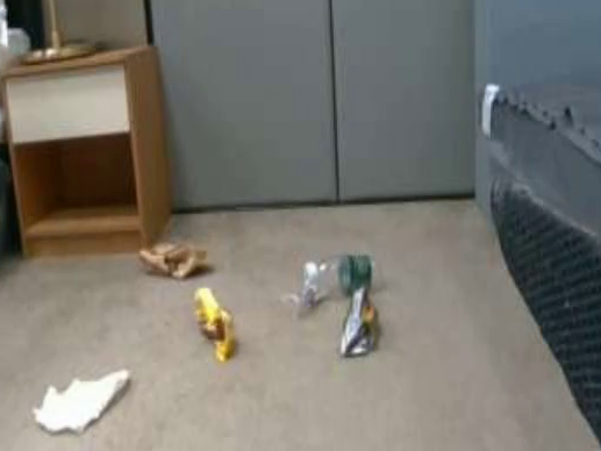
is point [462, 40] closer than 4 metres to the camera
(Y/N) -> Y
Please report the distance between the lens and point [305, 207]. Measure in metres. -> Looks like 1.810 metres.
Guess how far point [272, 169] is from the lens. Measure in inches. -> The camera is 71.5 inches from point [272, 169].
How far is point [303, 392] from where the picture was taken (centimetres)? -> Maybe 98.4 centimetres.
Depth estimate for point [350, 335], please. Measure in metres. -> Somewhere near 1.118 metres.
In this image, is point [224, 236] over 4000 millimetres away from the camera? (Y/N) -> N
